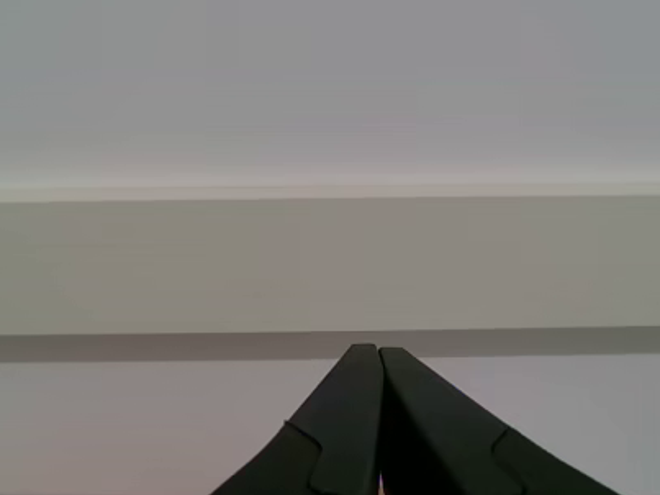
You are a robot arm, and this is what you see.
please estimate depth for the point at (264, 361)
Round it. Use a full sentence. The camera is separated from the point at (264, 361) by 0.53 meters.
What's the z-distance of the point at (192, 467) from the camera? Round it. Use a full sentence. In camera coordinates, the point at (192, 467) has a depth of 0.56 meters.
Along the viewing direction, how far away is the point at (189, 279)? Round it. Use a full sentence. From the lens, the point at (189, 279) is about 0.49 meters away.
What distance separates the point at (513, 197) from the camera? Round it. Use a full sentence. The point at (513, 197) appears at a camera distance of 0.47 meters.
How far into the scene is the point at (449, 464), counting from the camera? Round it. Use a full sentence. Measured from the camera, the point at (449, 464) is 0.07 meters away.
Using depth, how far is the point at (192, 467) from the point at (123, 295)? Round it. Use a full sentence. Measured in 3D, the distance from the point at (192, 467) to the point at (123, 295) is 0.18 meters.
